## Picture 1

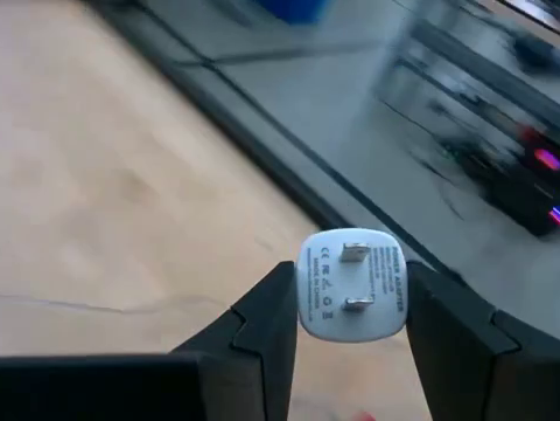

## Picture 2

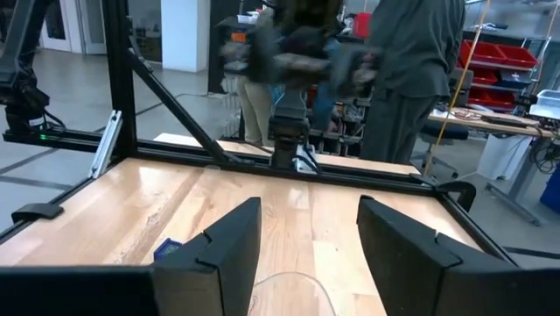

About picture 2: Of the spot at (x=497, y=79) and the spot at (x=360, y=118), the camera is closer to the spot at (x=360, y=118).
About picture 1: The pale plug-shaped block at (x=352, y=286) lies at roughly 9.3 centimetres from the camera.
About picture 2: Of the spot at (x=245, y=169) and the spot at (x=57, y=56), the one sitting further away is the spot at (x=57, y=56).
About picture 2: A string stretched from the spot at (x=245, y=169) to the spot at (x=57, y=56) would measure 660.0 centimetres.
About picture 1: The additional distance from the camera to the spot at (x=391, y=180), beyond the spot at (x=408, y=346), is 163.1 centimetres.
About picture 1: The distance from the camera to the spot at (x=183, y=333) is 27.0 centimetres.
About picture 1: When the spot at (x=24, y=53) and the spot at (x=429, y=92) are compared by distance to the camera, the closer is the spot at (x=24, y=53).
